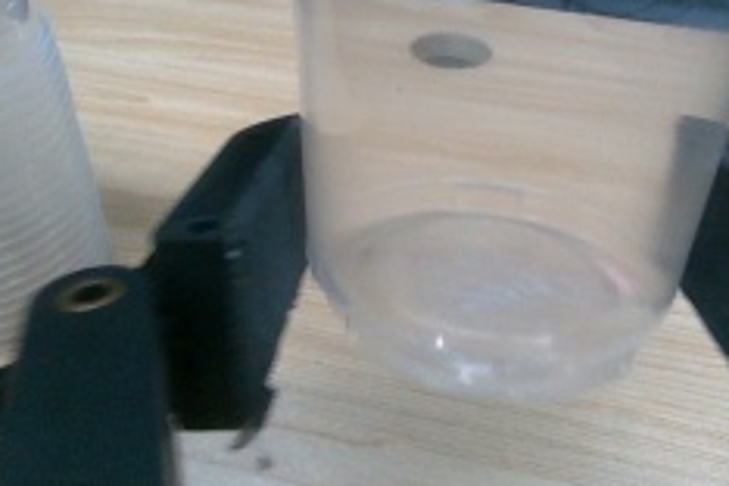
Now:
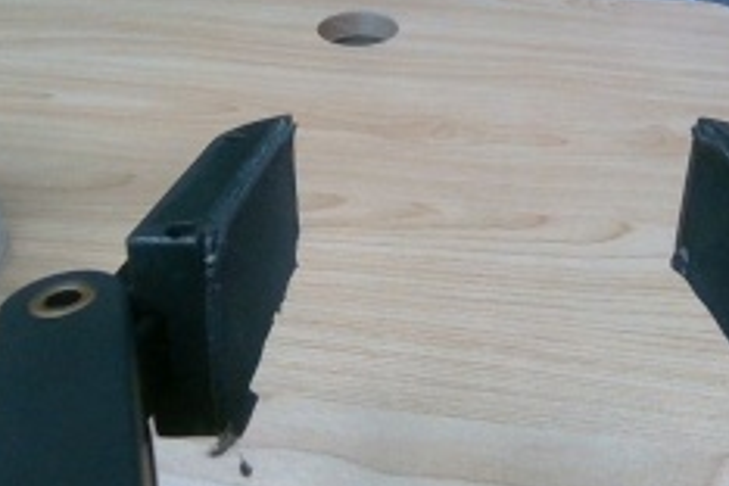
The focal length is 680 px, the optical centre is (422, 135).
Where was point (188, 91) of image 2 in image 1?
[282, 105]
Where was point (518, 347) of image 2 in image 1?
[638, 410]
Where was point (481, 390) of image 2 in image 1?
[601, 455]
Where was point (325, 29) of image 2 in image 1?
[416, 48]
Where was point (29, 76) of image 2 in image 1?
[126, 77]
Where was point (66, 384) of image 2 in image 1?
on the gripper
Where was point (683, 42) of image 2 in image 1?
out of view
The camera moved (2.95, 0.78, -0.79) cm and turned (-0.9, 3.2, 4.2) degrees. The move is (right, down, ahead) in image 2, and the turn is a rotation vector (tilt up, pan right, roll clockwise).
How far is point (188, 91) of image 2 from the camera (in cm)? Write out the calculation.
Same point in image 1: (282, 105)
Lens distortion: small
Without the rotation = (282, 105) rotated by (0.9, -3.2, -4.2) degrees = (240, 106)
Disparity in x = 240 - 188 = 52 px
Pixels from centre = 240 - 422 = -182 px
Depth = (focal length * move right - pixels from centre * move ahead) / disparity = (680 * 2.95 - (-182) * (-0.79)) / 52 = (2006 - 143.78) / 52 = 1862.22 / 52 = 35.8 cm
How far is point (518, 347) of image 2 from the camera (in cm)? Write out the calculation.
Same point in image 1: (638, 410)
Lens distortion: small
Without the rotation = (638, 410) rotated by (0.9, -3.2, -4.2) degrees = (614, 378)
Disparity in x = 614 - 518 = 96 px
Pixels from centre = 614 - 422 = 192 px
Depth = (focal length * move right - pixels from centre * move ahead) / disparity = (680 * 2.95 - 192 * (-0.79)) / 96 = (2006 - (-151.68)) / 96 = 2157.68 / 96 = 22.5 cm
